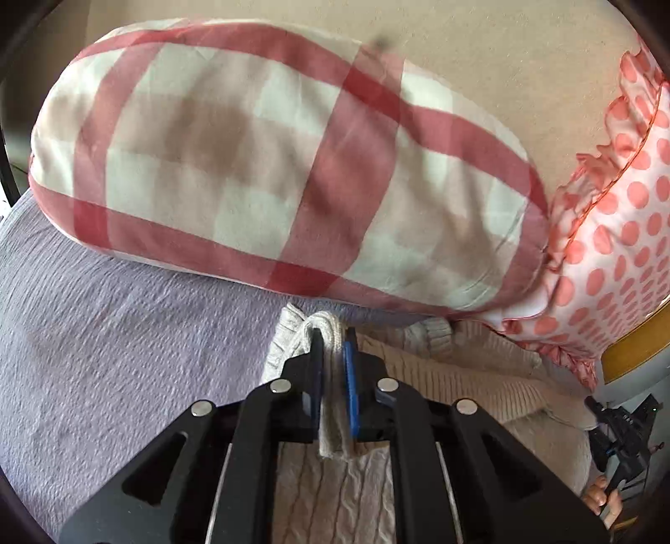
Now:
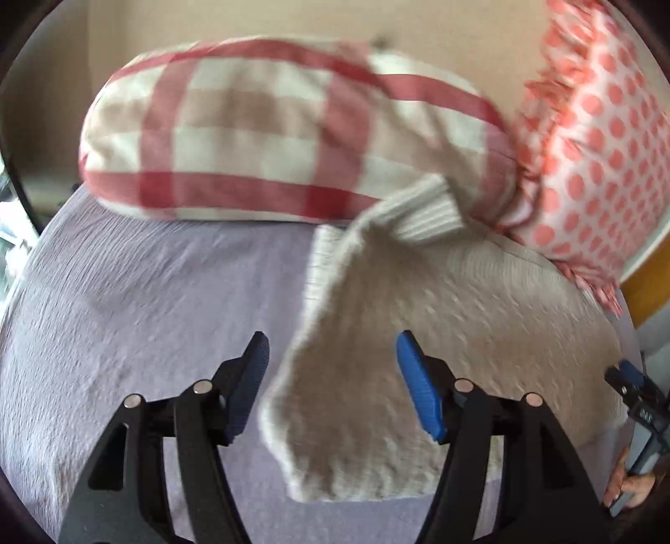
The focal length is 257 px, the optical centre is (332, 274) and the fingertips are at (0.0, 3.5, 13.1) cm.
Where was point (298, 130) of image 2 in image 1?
[274, 178]
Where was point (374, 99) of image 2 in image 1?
[395, 145]
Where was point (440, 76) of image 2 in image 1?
[487, 125]
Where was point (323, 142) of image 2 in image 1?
[306, 204]
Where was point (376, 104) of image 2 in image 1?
[396, 154]
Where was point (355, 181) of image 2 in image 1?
[346, 264]
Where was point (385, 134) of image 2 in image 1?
[400, 204]
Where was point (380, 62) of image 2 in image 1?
[414, 87]
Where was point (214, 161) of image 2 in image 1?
[152, 205]
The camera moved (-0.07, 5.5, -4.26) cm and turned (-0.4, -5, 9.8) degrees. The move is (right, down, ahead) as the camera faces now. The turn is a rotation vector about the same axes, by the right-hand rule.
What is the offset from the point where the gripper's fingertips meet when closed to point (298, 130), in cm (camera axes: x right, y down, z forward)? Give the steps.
Same point in image 1: (274, 178)
Lens distortion: too large to triangulate
Depth by eye ~ 14.2 cm
Right of the camera ~ -2.1 cm
Down from the camera ~ -9.0 cm
From the fingertips = (right, down, depth) - fingertips = (-2.1, -9.0, 14.2) - (0.0, 3.5, 13.1) = (-2.1, -12.5, 1.1) cm
Would closing now pinch that exact spot? no
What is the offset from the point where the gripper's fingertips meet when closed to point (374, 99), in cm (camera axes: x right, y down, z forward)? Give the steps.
Same point in image 1: (395, 145)
Lens distortion: too large to triangulate
Depth by eye ~ 14.3 cm
Right of the camera ~ 2.8 cm
Down from the camera ~ -11.8 cm
From the fingertips = (right, down, depth) - fingertips = (2.8, -11.8, 14.3) - (0.0, 3.5, 13.1) = (2.8, -15.3, 1.2) cm
Would closing now pinch that exact spot? no
